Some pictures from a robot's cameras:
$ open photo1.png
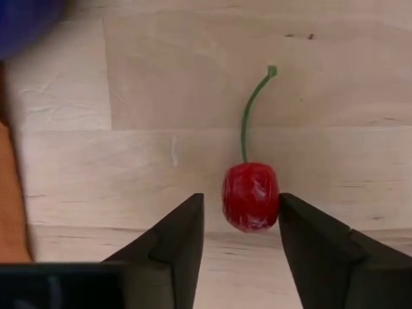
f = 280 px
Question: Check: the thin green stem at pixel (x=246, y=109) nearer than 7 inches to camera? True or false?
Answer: true

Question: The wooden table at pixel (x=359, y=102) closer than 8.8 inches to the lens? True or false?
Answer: true

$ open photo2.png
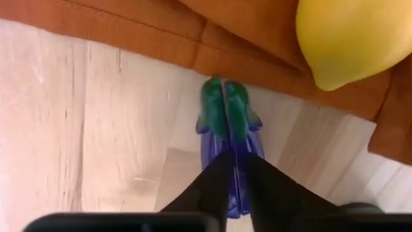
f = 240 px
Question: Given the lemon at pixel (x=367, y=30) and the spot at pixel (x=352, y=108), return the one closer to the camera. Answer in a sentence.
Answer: It looks like the lemon at pixel (x=367, y=30) is nearer.

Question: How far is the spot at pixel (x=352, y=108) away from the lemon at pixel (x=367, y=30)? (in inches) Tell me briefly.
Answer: approx 2.6 inches

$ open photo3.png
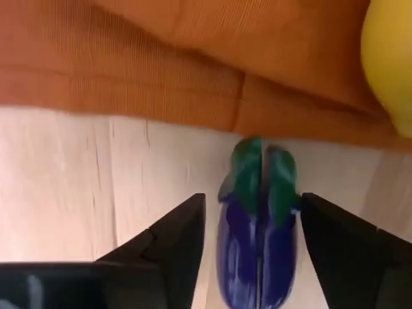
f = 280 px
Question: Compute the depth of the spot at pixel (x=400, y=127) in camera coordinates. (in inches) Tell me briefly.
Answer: Somewhere near 3.4 inches.

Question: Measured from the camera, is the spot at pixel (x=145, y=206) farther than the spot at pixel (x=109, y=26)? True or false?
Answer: true

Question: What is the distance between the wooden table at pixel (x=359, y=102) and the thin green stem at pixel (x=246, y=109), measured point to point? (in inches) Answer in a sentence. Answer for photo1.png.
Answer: It comes to 1.8 inches.

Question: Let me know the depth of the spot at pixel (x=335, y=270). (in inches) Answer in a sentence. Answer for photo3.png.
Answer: The camera is 3.1 inches from the spot at pixel (x=335, y=270).

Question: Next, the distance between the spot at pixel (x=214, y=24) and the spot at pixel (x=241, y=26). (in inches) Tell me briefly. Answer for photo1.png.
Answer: Somewhere around 0.4 inches.

